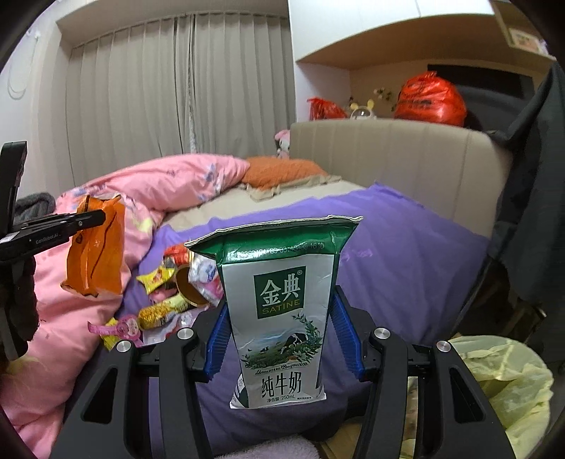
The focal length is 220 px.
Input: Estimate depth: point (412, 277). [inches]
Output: 14.4 inches.
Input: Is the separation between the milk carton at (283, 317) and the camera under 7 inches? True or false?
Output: True.
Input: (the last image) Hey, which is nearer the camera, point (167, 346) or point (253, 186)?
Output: Point (167, 346).
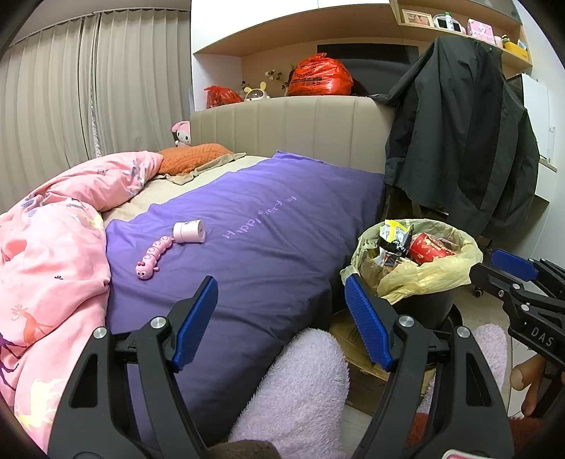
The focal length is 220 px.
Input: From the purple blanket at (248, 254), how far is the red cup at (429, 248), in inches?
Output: 13.7 inches.
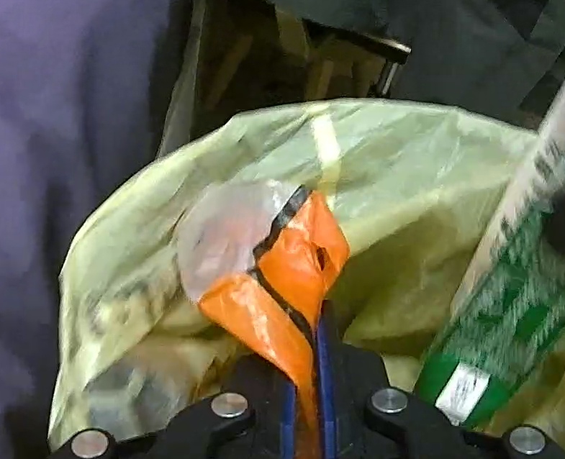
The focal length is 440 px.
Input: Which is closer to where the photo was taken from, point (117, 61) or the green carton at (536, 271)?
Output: The green carton at (536, 271).
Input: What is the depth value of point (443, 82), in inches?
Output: 16.4 inches.
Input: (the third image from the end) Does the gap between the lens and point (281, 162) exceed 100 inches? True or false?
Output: False.
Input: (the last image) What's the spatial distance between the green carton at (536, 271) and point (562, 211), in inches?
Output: 0.8 inches.
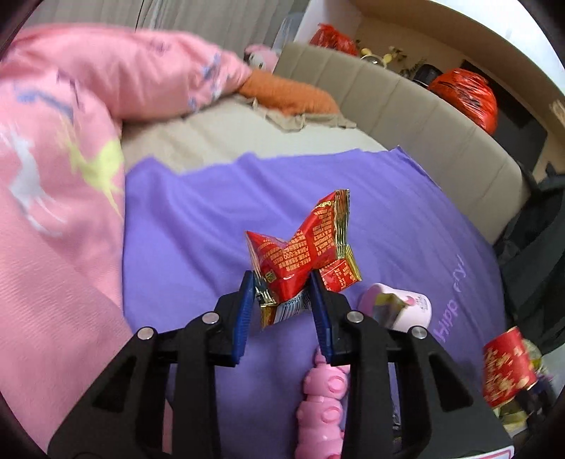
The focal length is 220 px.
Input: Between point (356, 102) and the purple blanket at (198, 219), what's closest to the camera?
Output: The purple blanket at (198, 219).
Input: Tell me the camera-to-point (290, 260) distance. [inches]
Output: 4.0 inches.
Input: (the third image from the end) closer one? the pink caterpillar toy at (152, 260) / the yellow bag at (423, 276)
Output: The yellow bag.
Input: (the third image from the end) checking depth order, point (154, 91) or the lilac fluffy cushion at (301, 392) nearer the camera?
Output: The lilac fluffy cushion at (301, 392).
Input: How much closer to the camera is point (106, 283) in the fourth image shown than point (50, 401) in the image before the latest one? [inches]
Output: 1.5 inches.
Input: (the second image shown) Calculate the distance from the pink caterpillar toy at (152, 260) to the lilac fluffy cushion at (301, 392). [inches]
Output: 14.7 inches.
